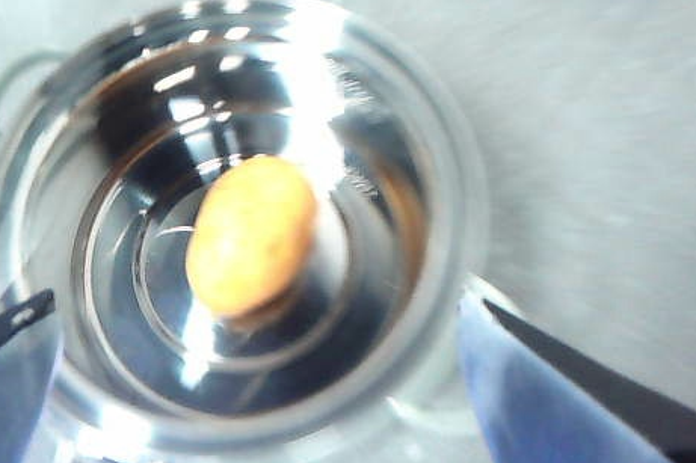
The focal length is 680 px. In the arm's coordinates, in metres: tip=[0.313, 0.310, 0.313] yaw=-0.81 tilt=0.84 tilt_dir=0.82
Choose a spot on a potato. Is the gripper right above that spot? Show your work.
Potato: at (251, 237)
Spot straight below the gripper: (282, 420)
Error right in the picture ≈ -0.015 m
Error up in the picture ≈ 0.087 m
Picture right, in the arm's axes = (cos(yaw), sin(yaw)) = (cos(-0.81), sin(-0.81)) = (0.689, -0.724)
Picture up, in the arm's axes = (-sin(yaw), cos(yaw)) = (0.724, 0.689)
Move = error right × picture right + error up × picture up = -0.015 × (0.689, -0.724) + 0.087 × (0.724, 0.689) = (0.053, 0.071) m
Goal = tip + move = (0.313, 0.310) + (0.053, 0.071) = (0.366, 0.381) m
Distance to move = √(0.053² + 0.071²) = 0.089 m
Lined up (within 0.02 m)? 0.089 ≥ 0.02, so no
